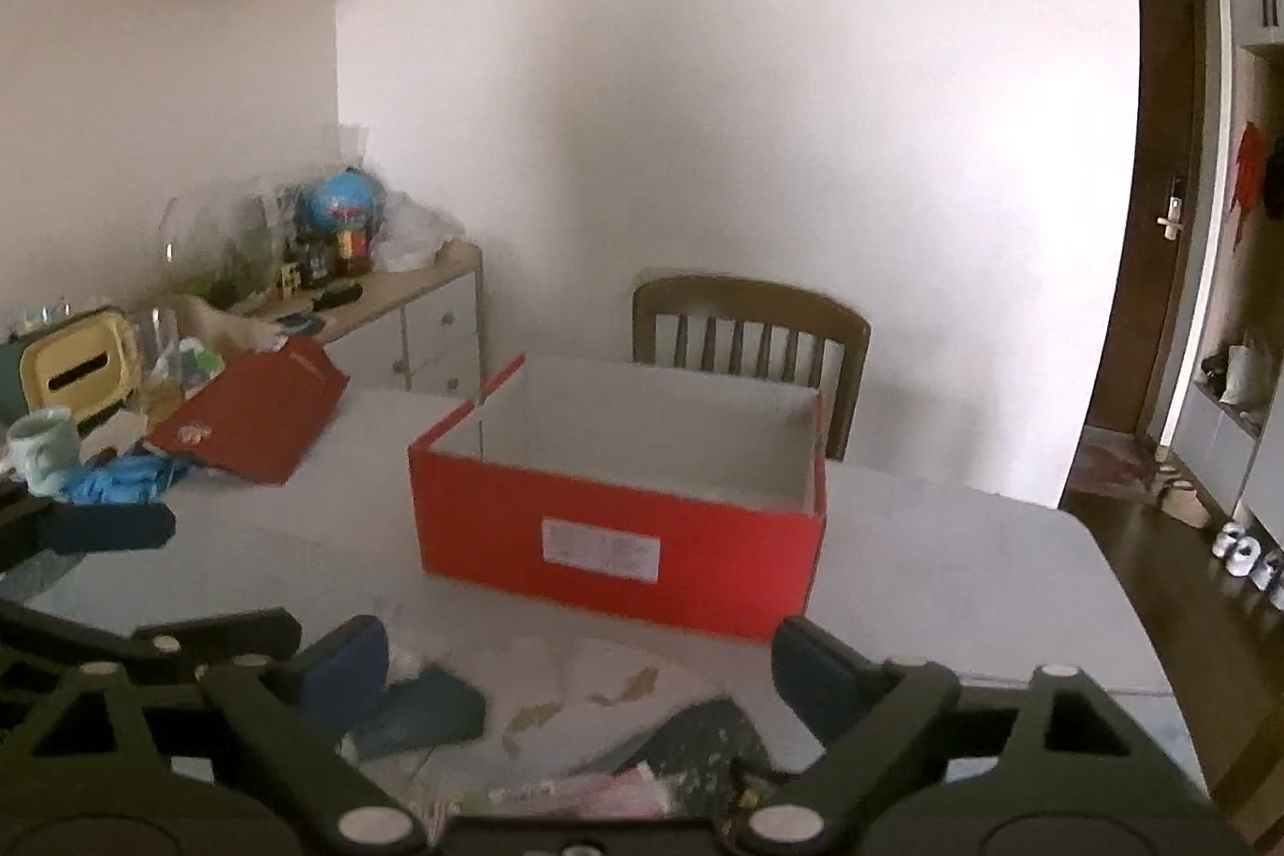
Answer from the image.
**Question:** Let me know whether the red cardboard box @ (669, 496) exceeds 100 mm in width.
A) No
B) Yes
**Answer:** B

